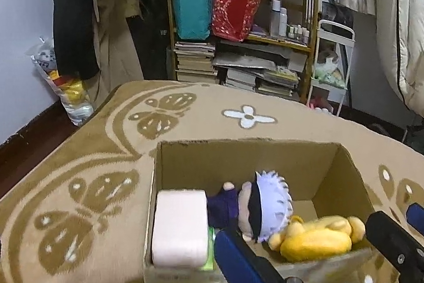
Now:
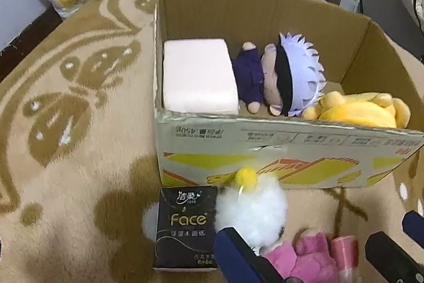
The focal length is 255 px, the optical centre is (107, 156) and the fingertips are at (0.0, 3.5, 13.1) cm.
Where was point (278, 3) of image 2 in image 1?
[257, 148]
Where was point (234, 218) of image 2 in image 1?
out of view
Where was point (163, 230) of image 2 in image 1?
out of view
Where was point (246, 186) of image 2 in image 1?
out of view
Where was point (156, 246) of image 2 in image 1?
out of view
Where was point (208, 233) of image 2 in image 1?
out of view
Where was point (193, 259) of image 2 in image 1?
out of view
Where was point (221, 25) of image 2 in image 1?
[206, 170]
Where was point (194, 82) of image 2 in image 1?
[177, 233]
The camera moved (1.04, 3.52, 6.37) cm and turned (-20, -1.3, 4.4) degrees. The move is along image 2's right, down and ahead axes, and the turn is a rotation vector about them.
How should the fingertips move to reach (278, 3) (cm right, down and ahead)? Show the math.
Match in image 1: (257, 148)
Lens distortion: too large to triangulate
Depth by eye ~ 16.1 cm
Right of the camera ~ 15.6 cm
Down from the camera ~ -13.9 cm
From the fingertips = (right, down, depth) - fingertips = (15.6, -13.9, 16.1) - (0.0, 3.5, 13.1) = (15.6, -17.4, 3.0) cm
Would the fingertips close on that exact spot? no
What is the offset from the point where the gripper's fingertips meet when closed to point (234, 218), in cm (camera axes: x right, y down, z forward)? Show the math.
Match in image 1: out of view, so can't triangulate
Depth by eye ~ 14.7 cm
Right of the camera ~ 8.3 cm
Down from the camera ~ 4.0 cm
From the fingertips = (right, down, depth) - fingertips = (8.3, 4.0, 14.7) - (0.0, 3.5, 13.1) = (8.3, 0.5, 1.6) cm
Would the fingertips close on that exact spot? no
